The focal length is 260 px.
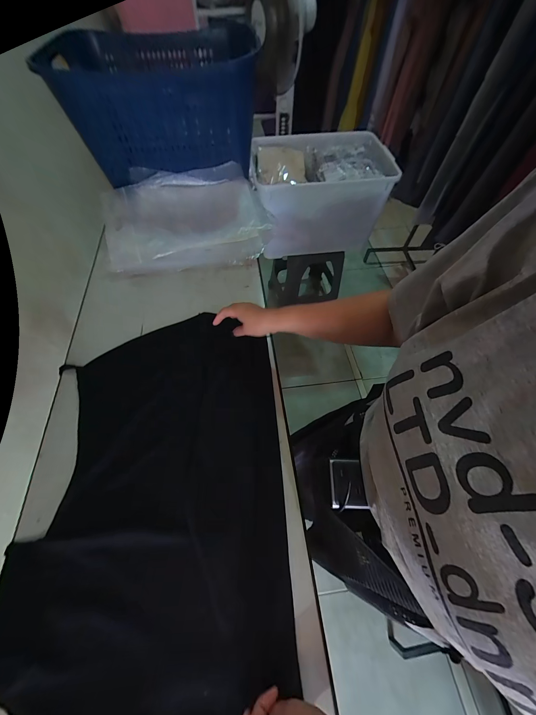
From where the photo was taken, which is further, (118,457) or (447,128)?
(447,128)

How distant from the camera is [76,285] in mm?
1243

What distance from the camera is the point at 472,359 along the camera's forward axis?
0.629 feet

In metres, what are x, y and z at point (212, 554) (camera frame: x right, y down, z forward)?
(-0.090, 0.320, 0.419)

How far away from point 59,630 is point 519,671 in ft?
1.654

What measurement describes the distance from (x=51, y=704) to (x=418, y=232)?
6.861 feet

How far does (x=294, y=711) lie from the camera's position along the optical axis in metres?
0.275

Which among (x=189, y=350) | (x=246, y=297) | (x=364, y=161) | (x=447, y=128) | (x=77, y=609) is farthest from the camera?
(x=447, y=128)

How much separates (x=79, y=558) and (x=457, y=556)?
0.489 m

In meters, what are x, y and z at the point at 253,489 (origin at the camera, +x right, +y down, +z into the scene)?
(-0.027, 0.243, 0.474)

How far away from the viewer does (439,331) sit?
0.746ft

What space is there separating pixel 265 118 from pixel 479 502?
2.075 metres

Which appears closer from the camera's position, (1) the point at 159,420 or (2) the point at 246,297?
(1) the point at 159,420

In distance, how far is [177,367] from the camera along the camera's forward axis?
522mm

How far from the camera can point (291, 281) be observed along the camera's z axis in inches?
54.21

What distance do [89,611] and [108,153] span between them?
3.197 feet

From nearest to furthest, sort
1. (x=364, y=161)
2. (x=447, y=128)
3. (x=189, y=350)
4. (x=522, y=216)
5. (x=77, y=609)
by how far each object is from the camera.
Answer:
(x=522, y=216) < (x=77, y=609) < (x=189, y=350) < (x=364, y=161) < (x=447, y=128)

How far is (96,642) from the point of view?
345 millimetres

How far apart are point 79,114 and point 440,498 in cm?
99.6

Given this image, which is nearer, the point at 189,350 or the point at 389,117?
the point at 189,350

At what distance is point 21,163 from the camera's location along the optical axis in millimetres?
788

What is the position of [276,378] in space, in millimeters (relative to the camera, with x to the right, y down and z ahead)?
(17, 43, 533)

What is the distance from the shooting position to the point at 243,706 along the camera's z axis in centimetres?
30.4
